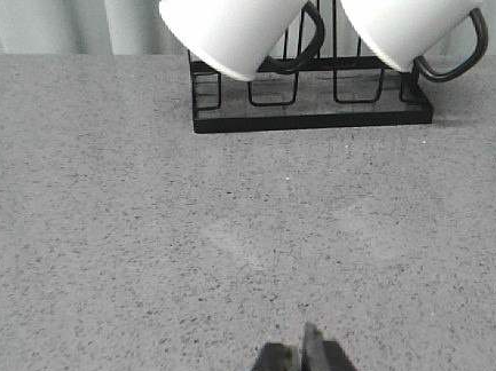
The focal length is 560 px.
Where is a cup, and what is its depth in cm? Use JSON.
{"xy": [231, 34], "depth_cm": 42.5}
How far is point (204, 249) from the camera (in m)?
0.39
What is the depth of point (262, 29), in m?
0.43
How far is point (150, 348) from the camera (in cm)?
31.9
